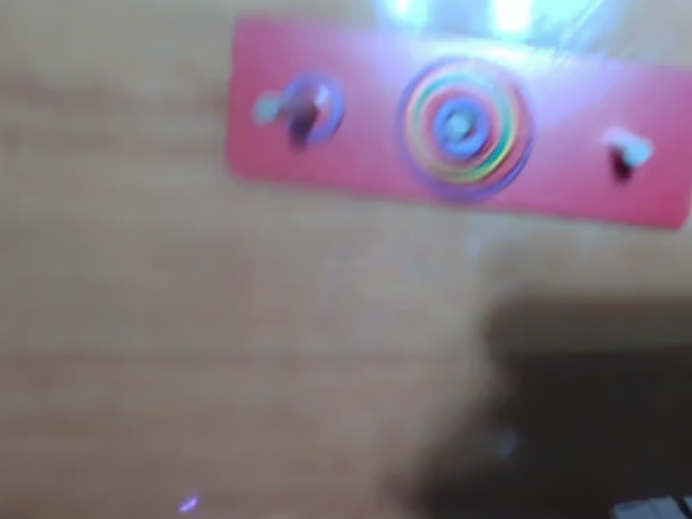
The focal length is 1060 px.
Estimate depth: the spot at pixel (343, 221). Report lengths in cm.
It's roughly 40.7 centimetres from the lens.
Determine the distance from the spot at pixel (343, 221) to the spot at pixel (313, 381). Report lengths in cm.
Around 6.3 centimetres.
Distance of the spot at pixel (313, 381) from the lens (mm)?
That's 415 millimetres.
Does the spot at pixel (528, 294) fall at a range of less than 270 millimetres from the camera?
Nope
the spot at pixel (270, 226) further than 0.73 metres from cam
Nope
